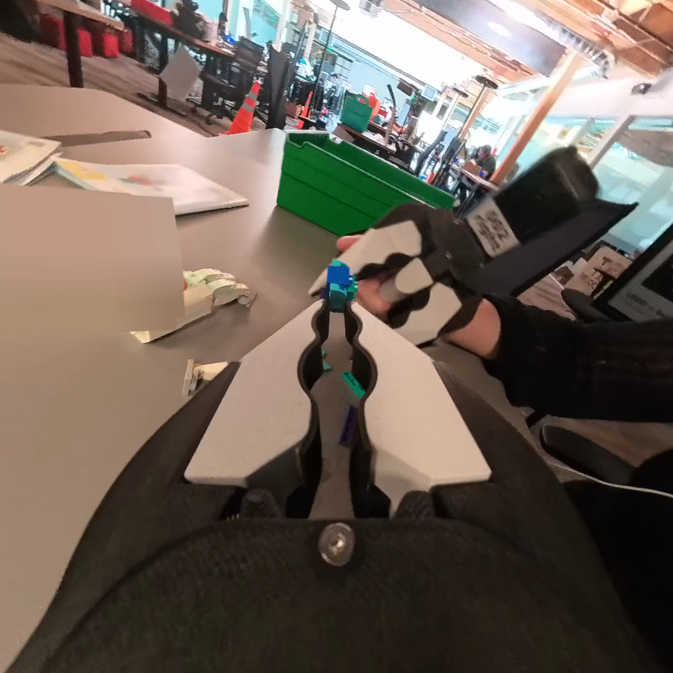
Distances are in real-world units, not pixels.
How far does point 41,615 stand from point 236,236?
0.338 metres

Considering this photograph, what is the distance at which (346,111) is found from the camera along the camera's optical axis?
3461 millimetres

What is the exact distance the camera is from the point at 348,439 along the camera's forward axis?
204mm

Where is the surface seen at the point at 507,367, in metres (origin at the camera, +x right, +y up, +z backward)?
(0.186, -0.033, -0.329)

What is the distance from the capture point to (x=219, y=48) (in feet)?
11.842

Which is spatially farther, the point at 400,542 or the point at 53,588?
the point at 53,588

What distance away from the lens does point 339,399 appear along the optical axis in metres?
0.236

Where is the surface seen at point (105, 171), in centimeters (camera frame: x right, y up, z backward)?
(-26.2, 18.8, -35.1)

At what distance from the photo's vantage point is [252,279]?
31.3 cm

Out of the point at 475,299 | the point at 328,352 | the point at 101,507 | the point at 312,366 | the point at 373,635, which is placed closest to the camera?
the point at 373,635

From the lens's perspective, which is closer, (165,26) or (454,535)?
(454,535)

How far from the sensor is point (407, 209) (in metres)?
0.220

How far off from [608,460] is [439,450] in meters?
0.669

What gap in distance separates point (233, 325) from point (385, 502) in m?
0.173

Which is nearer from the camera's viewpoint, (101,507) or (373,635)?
(373,635)

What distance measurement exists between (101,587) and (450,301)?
217mm

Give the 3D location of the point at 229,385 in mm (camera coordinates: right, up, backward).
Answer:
(-30, -14, -87)

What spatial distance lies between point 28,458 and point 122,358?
68 mm

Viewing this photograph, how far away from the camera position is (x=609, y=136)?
14.870 feet

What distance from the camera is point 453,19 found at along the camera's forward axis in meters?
4.291

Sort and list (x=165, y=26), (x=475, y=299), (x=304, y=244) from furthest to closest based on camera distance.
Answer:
(x=165, y=26) > (x=304, y=244) > (x=475, y=299)

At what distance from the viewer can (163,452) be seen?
0.227 feet

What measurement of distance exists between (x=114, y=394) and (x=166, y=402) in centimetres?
2.7
